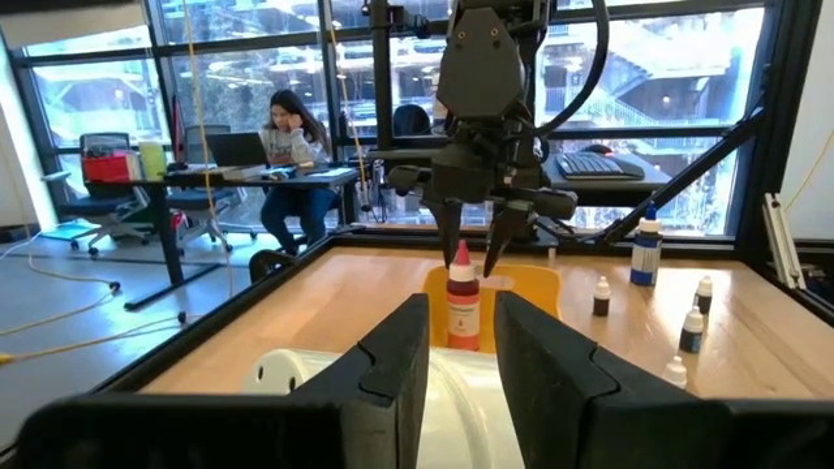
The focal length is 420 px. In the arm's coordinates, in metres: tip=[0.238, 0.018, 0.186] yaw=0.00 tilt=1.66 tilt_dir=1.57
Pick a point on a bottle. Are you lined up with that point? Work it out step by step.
Bottle: pixel (459, 300)
Where the gripper would land if lowered straight down: below the picture
Offset right in the picture: about 0.030 m
Offset up in the picture: about 0.318 m
Picture right, in the arm's axes = (cos(yaw), sin(yaw)) = (cos(0.00), sin(0.00)) = (1.000, 0.000)
Picture up, in the arm's axes = (-sin(yaw), cos(yaw)) = (0.000, 1.000)
Move = offset right * picture right + offset up * picture up = 0.030 * (1.000, 0.000) + 0.318 * (0.000, 1.000) = (0.030, 0.318) m
Goal = tip + move = (0.238, 0.018) + (0.030, 0.318) = (0.268, 0.336) m
Distance to move = sqrt(0.030^2 + 0.318^2) = 0.319 m
Lined up (within 0.02 m)? 0.319 >= 0.02, so no
